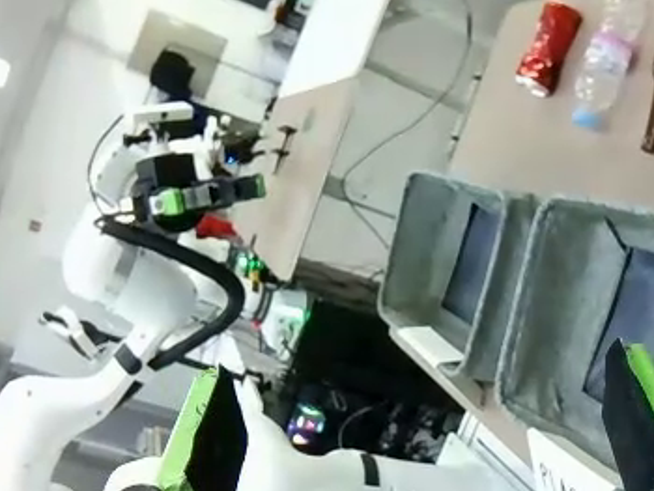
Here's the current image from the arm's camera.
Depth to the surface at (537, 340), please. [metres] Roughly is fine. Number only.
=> 0.7
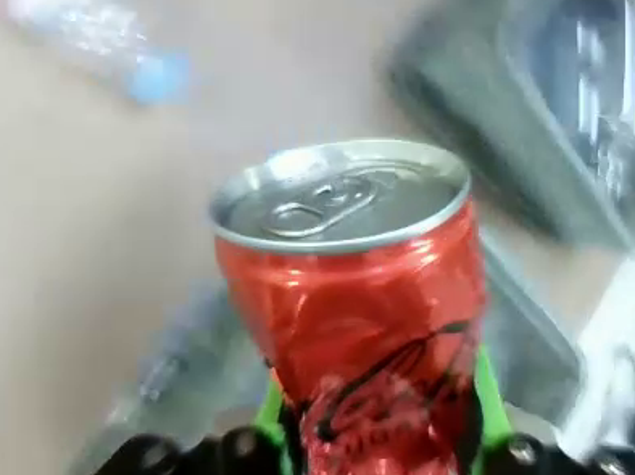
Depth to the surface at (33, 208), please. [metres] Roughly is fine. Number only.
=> 0.3
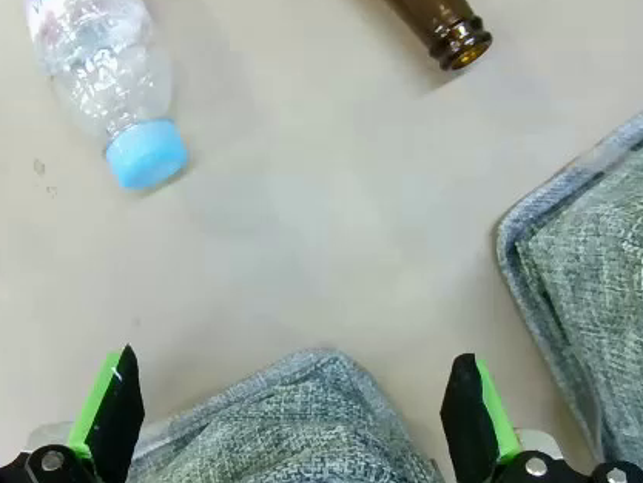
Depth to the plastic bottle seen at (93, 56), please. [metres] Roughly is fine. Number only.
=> 0.2
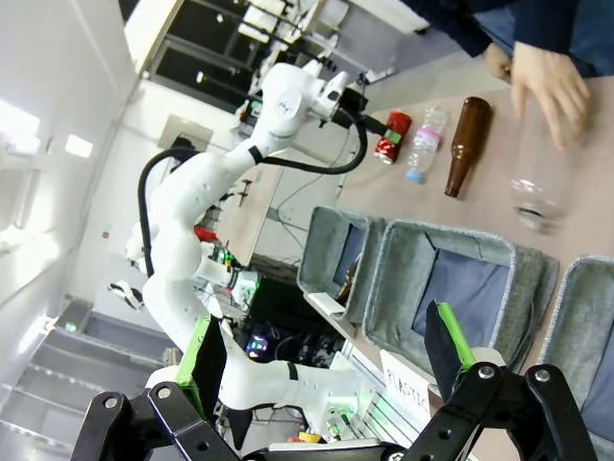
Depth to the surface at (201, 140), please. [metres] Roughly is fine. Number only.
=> 5.5
